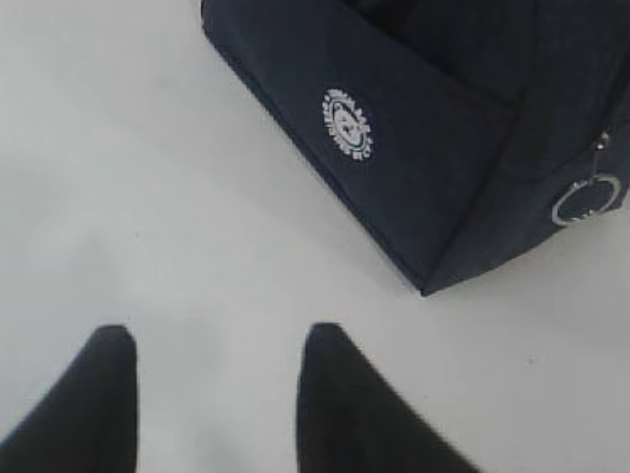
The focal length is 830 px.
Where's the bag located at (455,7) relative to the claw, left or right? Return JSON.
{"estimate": "right"}

